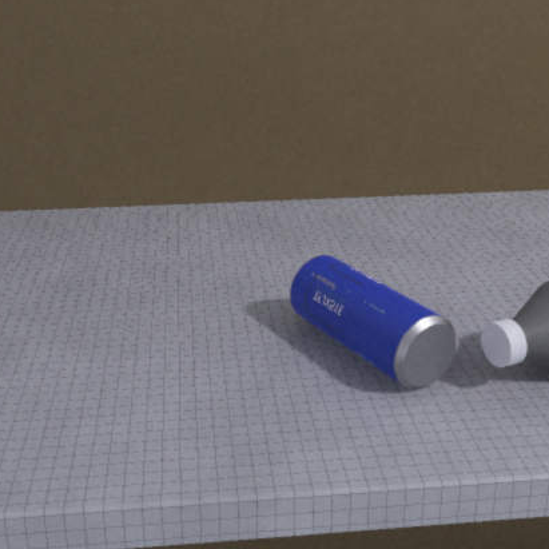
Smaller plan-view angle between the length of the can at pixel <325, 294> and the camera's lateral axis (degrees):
58 degrees
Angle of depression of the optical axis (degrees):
23 degrees
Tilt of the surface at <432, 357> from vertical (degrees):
0 degrees
